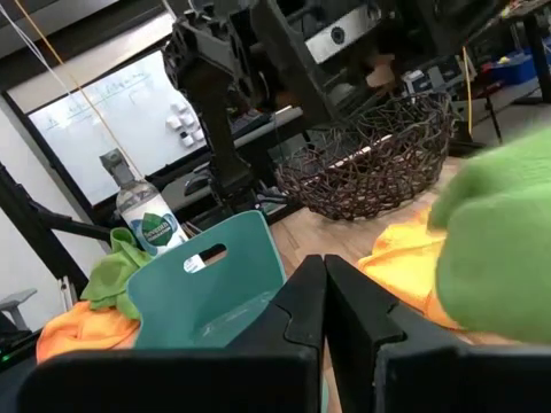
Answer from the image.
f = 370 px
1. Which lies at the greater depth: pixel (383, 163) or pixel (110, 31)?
pixel (110, 31)
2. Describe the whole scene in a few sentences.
The tilted view shows a cluttered workspace with a teal plastic container, a bottle, a dark woven basket, and green and orange cloths on a wood-toned surface. Black robotic equipment hangs overhead, and a whiteboard is mounted on the wall behind. Dark gripper parts fill the bottom of the view.
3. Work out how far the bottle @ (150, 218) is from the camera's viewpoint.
0.64 m
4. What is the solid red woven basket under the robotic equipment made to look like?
The woven basket is not solid red; it is dark brown with an open, twig-like weave.
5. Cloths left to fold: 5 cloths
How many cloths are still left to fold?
5 cloths
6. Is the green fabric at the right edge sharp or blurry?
Blurry
